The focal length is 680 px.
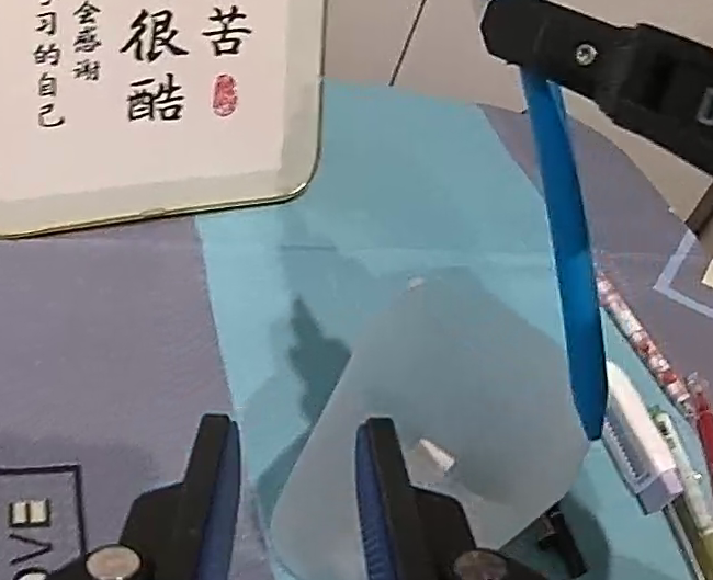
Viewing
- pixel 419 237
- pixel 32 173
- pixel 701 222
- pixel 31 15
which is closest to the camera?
pixel 31 15

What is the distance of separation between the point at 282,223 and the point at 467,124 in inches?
8.85

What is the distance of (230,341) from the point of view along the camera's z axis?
283 mm

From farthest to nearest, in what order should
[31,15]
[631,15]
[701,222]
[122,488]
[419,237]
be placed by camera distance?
[701,222] → [631,15] → [419,237] → [31,15] → [122,488]

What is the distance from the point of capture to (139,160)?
301 mm

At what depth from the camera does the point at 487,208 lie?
1.404 feet

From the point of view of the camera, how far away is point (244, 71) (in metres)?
0.316

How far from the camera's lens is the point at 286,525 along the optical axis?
0.213 meters

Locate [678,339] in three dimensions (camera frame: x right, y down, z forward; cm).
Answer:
(20.9, 3.3, 40.0)

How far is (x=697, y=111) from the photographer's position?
0.091 m

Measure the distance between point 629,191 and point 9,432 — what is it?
49.1cm

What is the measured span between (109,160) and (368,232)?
0.145 metres

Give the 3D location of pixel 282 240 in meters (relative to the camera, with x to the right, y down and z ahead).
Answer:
(-0.037, -0.025, 0.338)

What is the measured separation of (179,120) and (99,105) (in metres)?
0.041

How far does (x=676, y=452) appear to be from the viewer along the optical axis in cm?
31.4

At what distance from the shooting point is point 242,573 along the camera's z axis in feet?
0.694

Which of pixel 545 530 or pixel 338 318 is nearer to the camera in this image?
pixel 545 530

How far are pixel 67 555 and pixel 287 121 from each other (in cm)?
23.8

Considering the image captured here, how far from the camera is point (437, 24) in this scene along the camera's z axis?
65.9cm

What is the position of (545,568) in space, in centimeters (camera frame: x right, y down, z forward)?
(7.8, 11.3, 25.0)

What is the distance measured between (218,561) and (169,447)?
6.06 inches

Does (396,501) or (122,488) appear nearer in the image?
(396,501)

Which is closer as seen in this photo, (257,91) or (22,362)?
(22,362)
